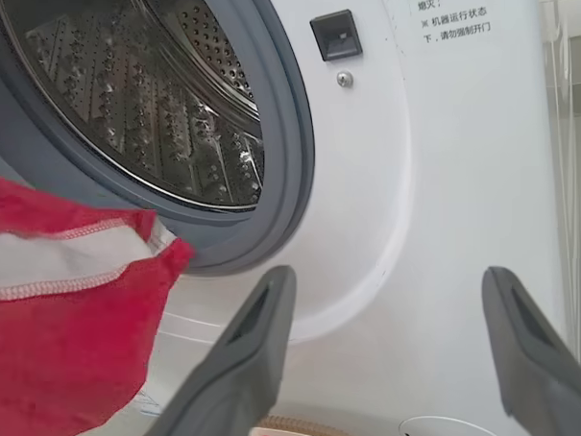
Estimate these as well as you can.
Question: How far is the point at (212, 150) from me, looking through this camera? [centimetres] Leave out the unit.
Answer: 62.4

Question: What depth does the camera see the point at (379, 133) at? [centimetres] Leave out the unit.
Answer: 24.3

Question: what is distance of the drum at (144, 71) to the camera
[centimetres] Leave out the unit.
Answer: 63.0

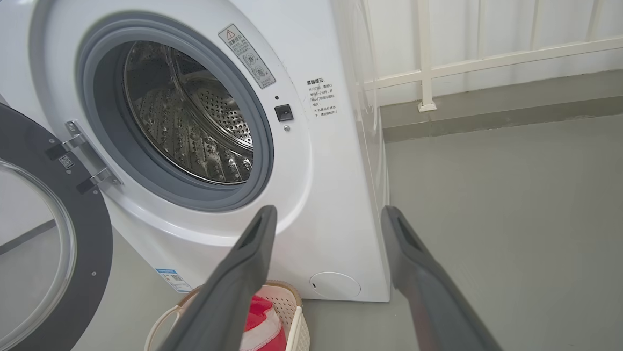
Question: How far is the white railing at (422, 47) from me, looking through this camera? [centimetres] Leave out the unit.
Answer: 91.7

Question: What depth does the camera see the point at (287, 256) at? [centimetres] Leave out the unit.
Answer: 49.2

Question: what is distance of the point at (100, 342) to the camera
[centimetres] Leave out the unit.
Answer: 66.5

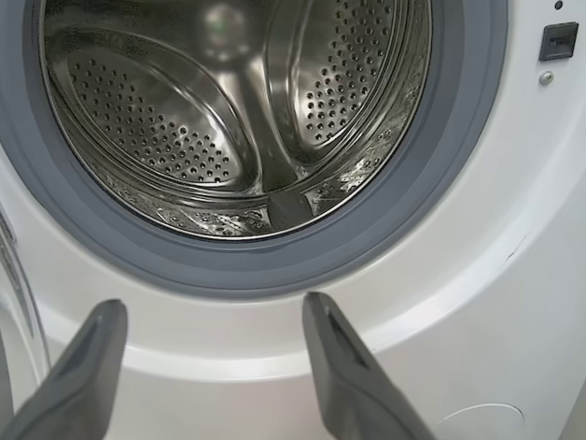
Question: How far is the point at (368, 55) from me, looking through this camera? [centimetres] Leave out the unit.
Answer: 56.9

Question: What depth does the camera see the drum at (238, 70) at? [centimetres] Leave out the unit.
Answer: 56.6

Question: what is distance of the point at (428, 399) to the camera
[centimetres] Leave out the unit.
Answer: 42.1

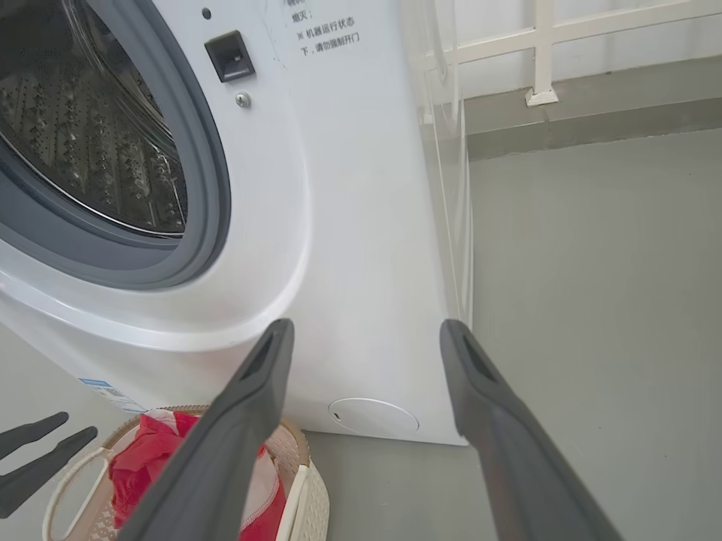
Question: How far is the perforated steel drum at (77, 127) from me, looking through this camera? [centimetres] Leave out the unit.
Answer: 49.6

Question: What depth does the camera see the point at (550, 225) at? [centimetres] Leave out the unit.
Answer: 67.6

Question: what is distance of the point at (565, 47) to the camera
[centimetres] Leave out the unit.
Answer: 88.3

